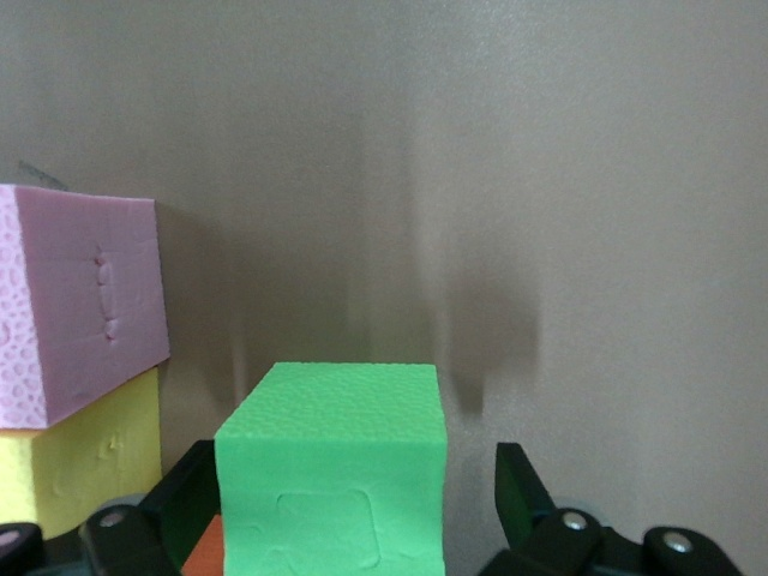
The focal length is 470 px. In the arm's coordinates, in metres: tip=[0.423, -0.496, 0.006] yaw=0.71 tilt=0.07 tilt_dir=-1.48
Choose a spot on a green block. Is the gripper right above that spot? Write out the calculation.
Green block: at (331, 473)
Where the gripper would land: (358, 468)
Offset right in the picture ≈ -0.002 m
Offset up in the picture ≈ 0.024 m
Picture right, in the arm's axes = (cos(yaw), sin(yaw)) = (cos(0.71), sin(0.71)) = (0.758, 0.652)
Picture up, in the arm's axes = (-sin(yaw), cos(yaw)) = (-0.652, 0.758)
Move = offset right × picture right + offset up × picture up = -0.002 × (0.758, 0.652) + 0.024 × (-0.652, 0.758) = (-0.017, 0.017) m
Goal = tip + move = (0.423, -0.496) + (-0.017, 0.017) = (0.406, -0.479) m
Distance to move = √((-0.017)² + 0.017²) = 0.024 m
Lined up (within 0.02 m)? 0.024 ≥ 0.02, so no
